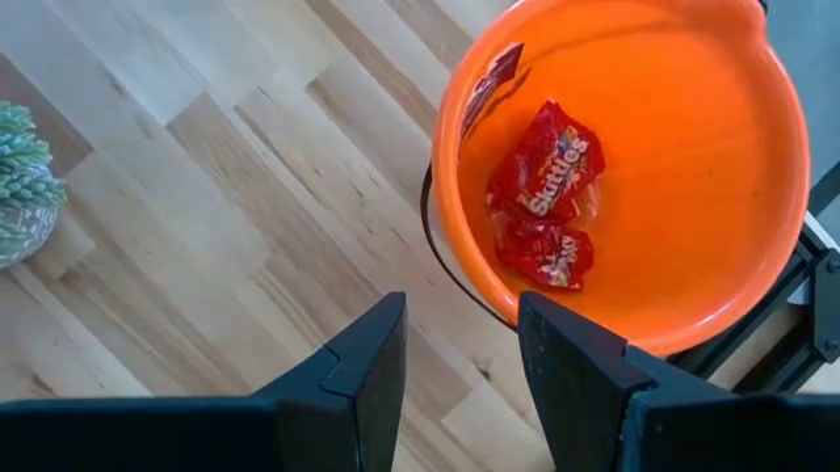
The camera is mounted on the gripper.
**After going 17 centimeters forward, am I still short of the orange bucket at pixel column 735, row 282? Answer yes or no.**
no

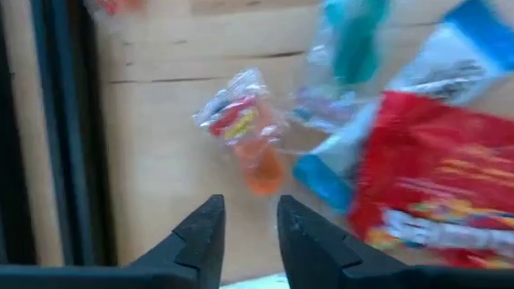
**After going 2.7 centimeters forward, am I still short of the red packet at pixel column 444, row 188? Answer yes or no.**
no

